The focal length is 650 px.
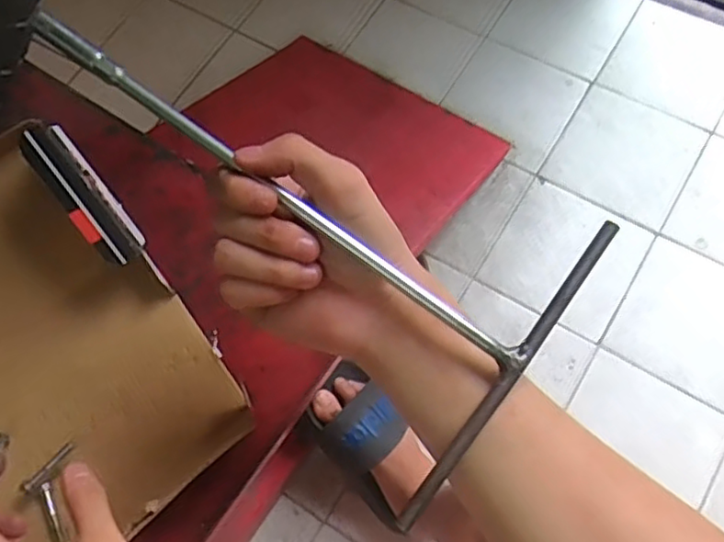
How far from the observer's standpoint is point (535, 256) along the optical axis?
94.7 centimetres

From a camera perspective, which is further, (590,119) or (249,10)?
(249,10)

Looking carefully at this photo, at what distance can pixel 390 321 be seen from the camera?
30.9 cm

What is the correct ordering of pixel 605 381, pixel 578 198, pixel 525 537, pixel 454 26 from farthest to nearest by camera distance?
pixel 454 26 → pixel 578 198 → pixel 605 381 → pixel 525 537

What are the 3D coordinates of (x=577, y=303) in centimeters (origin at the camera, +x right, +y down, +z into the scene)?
(30.3, 4.6, 90.9)

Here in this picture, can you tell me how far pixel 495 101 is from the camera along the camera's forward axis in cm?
102.5

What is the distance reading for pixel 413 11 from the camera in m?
1.078

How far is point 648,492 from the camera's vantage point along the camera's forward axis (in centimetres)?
29.5

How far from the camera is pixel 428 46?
105.6 centimetres

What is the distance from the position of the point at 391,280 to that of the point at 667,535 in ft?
0.535

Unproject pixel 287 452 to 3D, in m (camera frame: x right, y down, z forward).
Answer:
(-0.091, 0.221, 0.786)

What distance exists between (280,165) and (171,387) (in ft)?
0.713

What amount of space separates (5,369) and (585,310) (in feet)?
2.358

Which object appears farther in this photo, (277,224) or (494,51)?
(494,51)

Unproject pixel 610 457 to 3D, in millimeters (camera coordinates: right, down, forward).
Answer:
(117, 87, 303)

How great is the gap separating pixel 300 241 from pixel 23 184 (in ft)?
0.827

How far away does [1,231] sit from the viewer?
0.447 meters

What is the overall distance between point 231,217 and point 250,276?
29 millimetres

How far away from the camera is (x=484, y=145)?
98.3 cm

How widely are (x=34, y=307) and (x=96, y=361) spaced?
59 mm

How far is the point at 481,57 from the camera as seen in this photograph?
1039 mm

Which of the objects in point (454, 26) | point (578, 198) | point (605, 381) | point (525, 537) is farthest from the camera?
point (454, 26)

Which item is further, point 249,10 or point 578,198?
point 249,10
